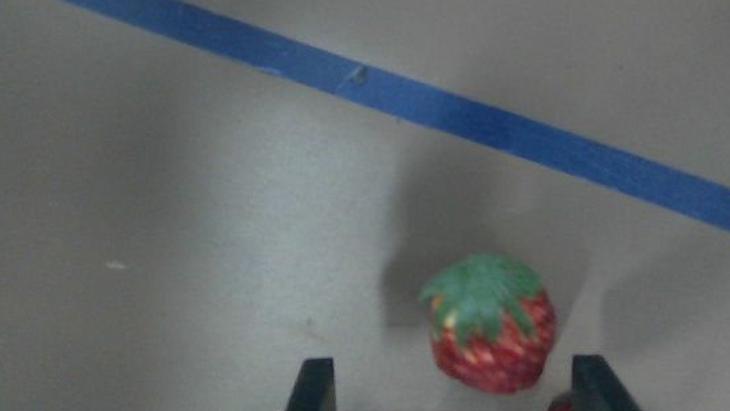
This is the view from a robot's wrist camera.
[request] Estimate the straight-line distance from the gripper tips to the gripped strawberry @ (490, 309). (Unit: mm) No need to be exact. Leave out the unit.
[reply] 34
